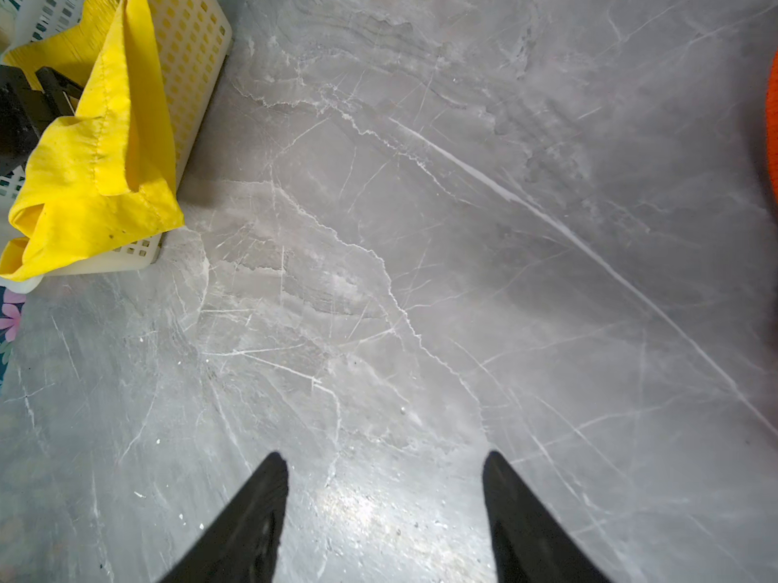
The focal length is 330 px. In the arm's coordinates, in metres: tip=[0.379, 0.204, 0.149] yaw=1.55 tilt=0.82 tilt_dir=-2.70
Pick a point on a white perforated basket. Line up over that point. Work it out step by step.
White perforated basket: at (191, 25)
Going straight down, the gripper lands at: (466, 412)
Offset right in the image ≈ -0.227 m
Offset up in the image ≈ 0.334 m
Image right, in the arm's axes = (cos(yaw), sin(yaw)) = (cos(1.55), sin(1.55)) = (0.021, 1.000)
Image up, in the arm's axes = (-sin(yaw), cos(yaw)) = (-1.000, 0.021)
Move = offset right × image right + offset up × image up = -0.227 × (0.021, 1.000) + 0.334 × (-1.000, 0.021) = (-0.339, -0.220) m
Target = tip + move = (0.379, 0.204) + (-0.339, -0.220) = (0.040, -0.016) m
Distance to move = √((-0.339)² + (-0.220)²) = 0.404 m
Lined up before moving (within 0.02 m)? 0.404 ≥ 0.02, so no
